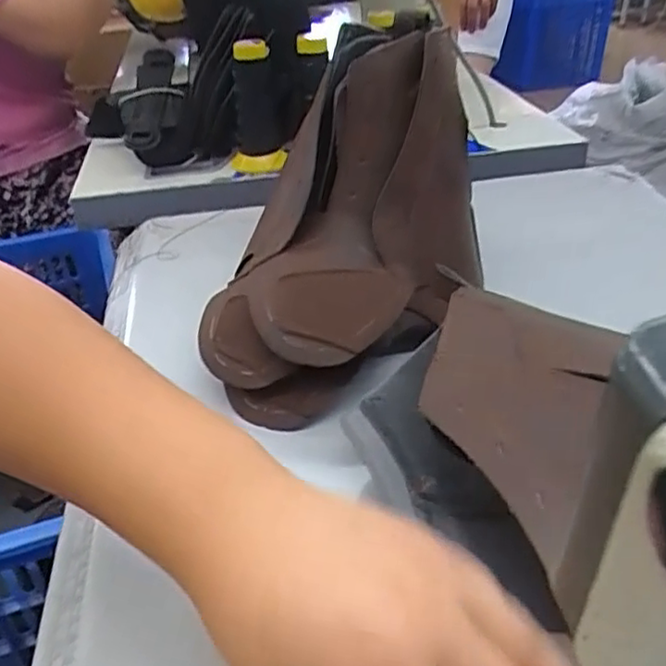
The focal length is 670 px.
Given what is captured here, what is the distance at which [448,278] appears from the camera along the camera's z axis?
402 millimetres

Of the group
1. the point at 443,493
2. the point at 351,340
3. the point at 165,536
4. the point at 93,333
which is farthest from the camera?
the point at 351,340

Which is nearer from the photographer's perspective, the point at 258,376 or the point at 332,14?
the point at 258,376

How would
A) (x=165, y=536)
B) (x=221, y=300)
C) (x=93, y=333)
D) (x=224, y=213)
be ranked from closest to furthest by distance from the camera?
1. (x=165, y=536)
2. (x=93, y=333)
3. (x=221, y=300)
4. (x=224, y=213)

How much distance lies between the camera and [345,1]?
4.736ft

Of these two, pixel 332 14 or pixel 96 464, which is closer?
pixel 96 464

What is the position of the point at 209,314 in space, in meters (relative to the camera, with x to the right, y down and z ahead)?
(-0.080, -0.012, 0.432)

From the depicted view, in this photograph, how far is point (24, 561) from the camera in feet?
1.755

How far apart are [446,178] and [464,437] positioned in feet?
0.670

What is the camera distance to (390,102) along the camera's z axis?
0.450 metres

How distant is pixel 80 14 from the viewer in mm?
873

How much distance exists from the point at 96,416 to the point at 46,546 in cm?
32.6

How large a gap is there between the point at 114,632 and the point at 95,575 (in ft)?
0.102

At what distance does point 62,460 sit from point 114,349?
0.050 m

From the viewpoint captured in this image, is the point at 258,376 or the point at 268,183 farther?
the point at 268,183

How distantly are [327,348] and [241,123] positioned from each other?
39.6cm

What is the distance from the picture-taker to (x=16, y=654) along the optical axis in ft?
1.926

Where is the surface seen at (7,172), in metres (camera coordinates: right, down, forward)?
(-0.488, -0.241, 1.001)

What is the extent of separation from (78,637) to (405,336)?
9.92 inches

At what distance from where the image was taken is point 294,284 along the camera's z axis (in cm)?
40.5

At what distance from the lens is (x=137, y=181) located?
0.674 meters

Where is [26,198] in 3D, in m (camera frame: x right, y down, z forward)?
(-0.469, -0.206, 1.020)

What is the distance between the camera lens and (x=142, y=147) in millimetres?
664
